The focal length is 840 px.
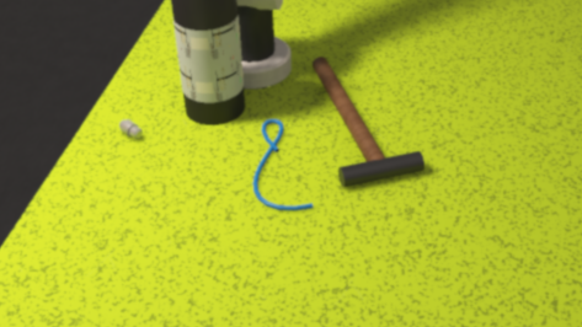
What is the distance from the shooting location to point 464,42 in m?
1.354

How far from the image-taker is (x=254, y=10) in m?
1.205

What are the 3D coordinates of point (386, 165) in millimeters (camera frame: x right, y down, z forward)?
(124, 2, 1074)

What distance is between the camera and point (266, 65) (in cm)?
125.1

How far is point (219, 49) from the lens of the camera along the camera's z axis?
1122 millimetres

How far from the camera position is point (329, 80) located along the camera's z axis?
1.234m

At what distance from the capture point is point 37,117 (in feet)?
8.925

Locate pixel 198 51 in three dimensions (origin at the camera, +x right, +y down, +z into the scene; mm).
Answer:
(-124, -151, 1119)

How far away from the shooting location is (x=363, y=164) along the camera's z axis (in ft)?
3.523

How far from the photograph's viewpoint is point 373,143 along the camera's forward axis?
1.110 meters

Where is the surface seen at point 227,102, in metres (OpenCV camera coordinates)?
(-0.090, -0.086, 1.178)

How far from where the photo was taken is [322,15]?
144.0cm
